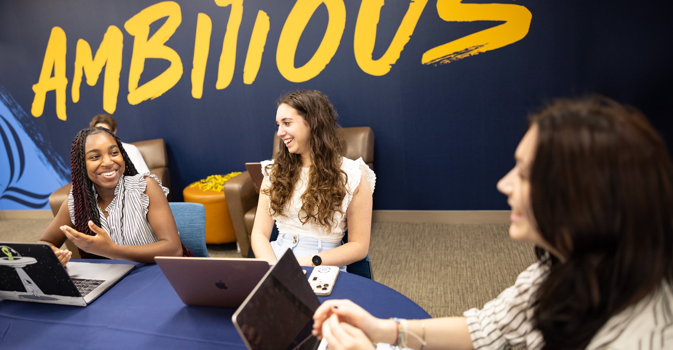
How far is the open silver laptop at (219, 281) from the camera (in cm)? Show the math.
Endpoints: (156, 264), (270, 266)
Physical span ≈ 33.4 cm
Span in the image = sqrt((270 - 156)^2 + (266 - 264)^2) = 114 px
Focal length ≈ 410 px
Depth = focal length * physical span / span in the image = 410 * 33.4 / 114 = 120.1 cm
